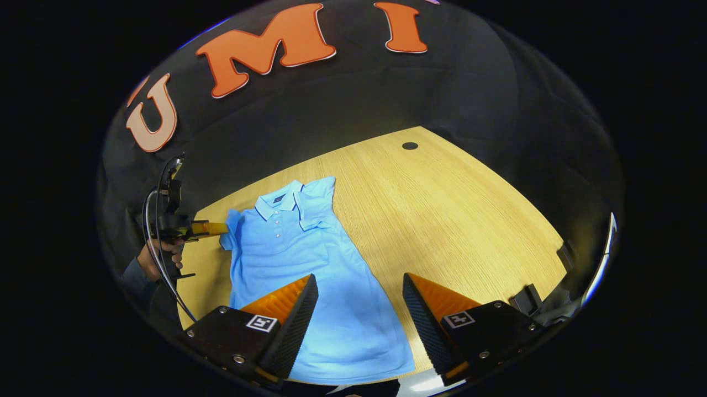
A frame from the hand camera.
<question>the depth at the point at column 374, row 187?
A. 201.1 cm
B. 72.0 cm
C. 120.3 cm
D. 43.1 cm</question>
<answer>D</answer>
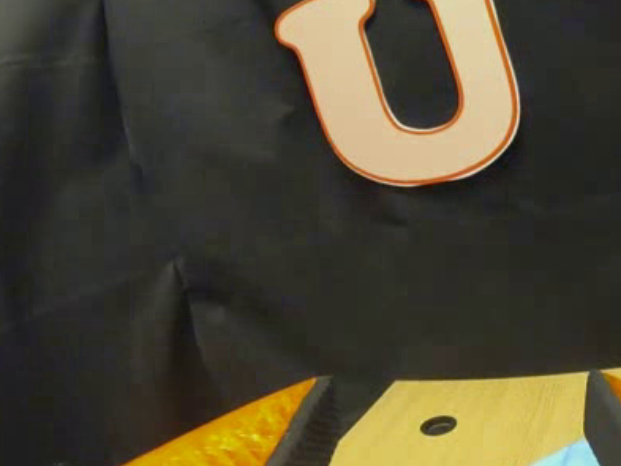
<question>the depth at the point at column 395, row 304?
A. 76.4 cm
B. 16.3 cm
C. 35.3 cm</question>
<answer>A</answer>
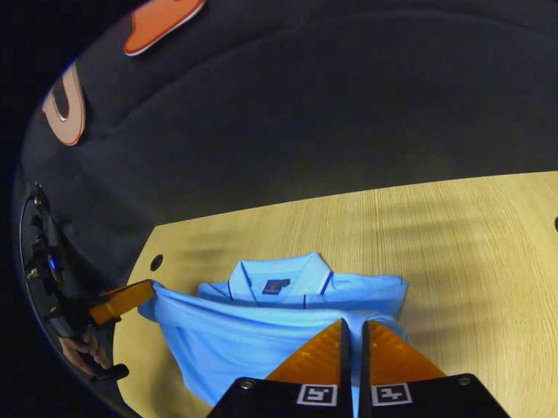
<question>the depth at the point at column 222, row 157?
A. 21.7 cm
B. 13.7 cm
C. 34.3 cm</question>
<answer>C</answer>
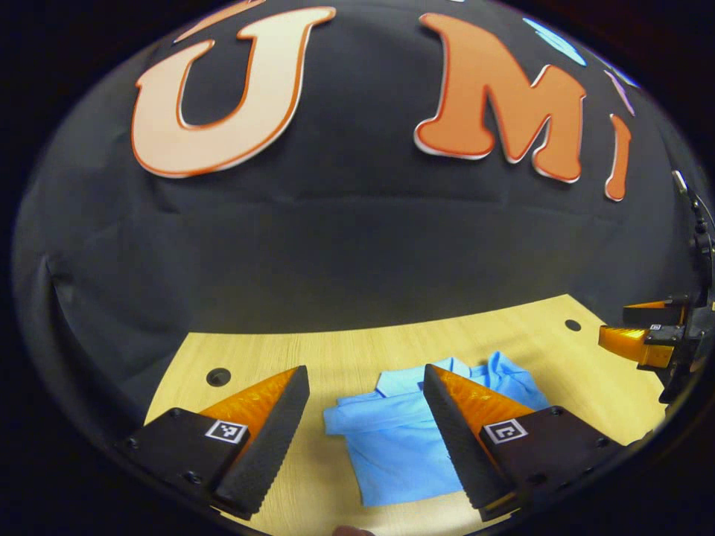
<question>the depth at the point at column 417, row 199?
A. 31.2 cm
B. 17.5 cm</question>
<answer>A</answer>
